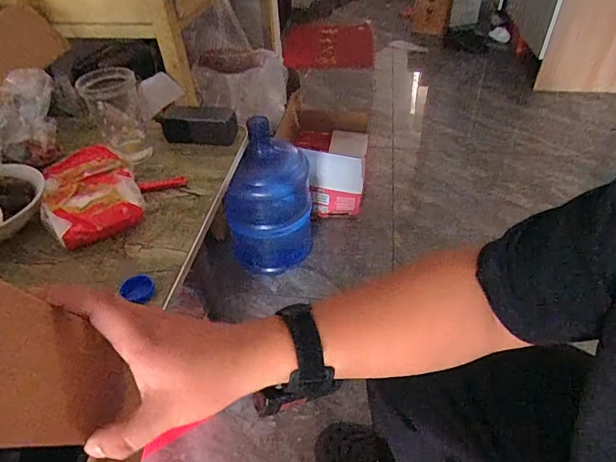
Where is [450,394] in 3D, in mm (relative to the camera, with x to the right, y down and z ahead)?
(159, 182, 464)

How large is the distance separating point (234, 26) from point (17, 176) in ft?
2.352

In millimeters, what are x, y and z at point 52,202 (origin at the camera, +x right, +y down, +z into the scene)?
(-364, -40, 594)

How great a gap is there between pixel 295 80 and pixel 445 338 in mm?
1854

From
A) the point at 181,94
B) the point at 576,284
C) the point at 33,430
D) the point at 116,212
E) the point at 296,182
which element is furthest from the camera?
the point at 296,182

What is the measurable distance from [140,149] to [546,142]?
1.579 metres

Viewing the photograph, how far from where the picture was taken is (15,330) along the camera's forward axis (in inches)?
9.15

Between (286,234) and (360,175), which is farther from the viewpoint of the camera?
(360,175)

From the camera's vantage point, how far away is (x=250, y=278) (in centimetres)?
114.7

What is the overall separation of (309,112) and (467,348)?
1.268 m

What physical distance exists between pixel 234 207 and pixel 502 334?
771mm

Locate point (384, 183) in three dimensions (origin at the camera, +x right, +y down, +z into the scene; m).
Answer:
(0.288, -0.178, 1.578)

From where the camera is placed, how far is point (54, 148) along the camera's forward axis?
73.1cm

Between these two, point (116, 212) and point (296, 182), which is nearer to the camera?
point (116, 212)

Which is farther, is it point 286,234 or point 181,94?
point 286,234

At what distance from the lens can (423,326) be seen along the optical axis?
0.347 meters

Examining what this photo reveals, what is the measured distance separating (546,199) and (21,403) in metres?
1.642

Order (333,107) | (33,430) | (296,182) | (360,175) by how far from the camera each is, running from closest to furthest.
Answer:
(33,430) → (296,182) → (360,175) → (333,107)

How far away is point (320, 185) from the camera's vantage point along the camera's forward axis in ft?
4.307

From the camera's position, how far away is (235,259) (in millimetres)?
1120

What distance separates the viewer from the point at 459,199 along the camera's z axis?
146.9cm

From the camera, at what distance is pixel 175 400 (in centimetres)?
28.3

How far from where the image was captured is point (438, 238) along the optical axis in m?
1.350
